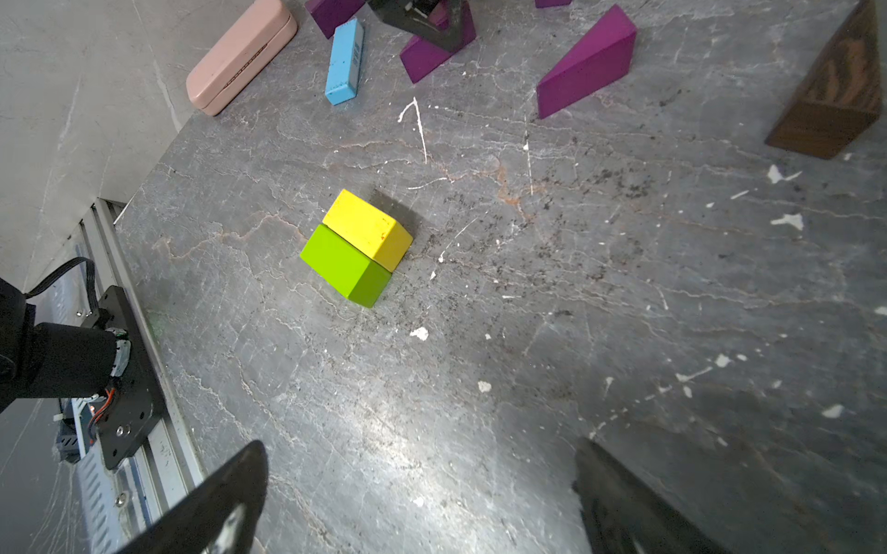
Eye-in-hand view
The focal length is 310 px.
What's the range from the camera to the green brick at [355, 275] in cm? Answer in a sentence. I'd estimate 20.5 cm.
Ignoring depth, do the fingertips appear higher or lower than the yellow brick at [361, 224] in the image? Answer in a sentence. The fingertips are lower in the image.
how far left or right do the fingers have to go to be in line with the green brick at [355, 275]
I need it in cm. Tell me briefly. From here, 4.9 cm to the left.
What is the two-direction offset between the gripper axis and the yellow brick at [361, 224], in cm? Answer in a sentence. Move 4.8 cm to the left and 2.2 cm up.
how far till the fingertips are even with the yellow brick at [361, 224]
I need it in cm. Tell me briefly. Estimated 14.6 cm.
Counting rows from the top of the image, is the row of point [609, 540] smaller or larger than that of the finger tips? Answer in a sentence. The row number is larger for point [609, 540].
